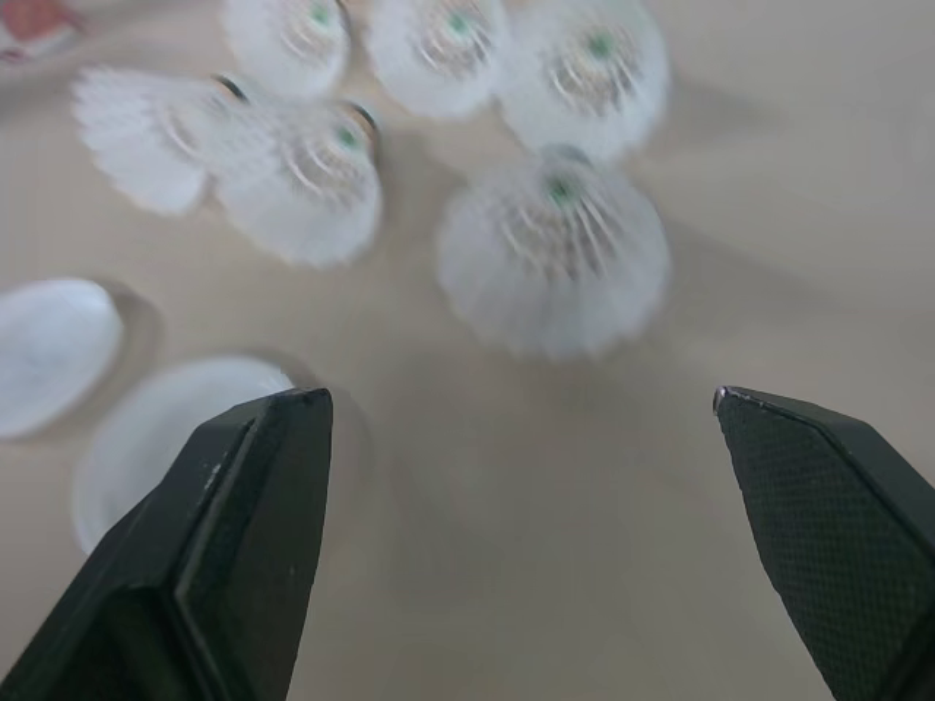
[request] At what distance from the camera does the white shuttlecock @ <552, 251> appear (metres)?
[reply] 0.198 m
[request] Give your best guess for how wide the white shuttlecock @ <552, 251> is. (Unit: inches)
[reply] 3.0 in
